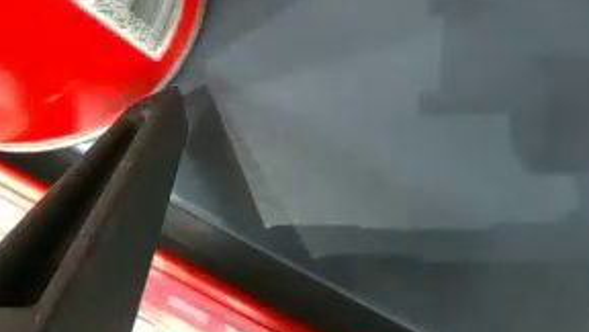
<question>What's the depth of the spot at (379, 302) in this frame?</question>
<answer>13.7 centimeters or so.</answer>
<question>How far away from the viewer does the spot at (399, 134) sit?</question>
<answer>Its depth is about 14.1 centimeters.</answer>
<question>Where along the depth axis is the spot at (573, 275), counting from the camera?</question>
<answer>Estimated at 13.4 centimeters.</answer>
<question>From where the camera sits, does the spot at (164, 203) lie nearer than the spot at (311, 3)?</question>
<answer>Yes.</answer>
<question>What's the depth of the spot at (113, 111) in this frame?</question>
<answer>About 13.1 centimeters.</answer>
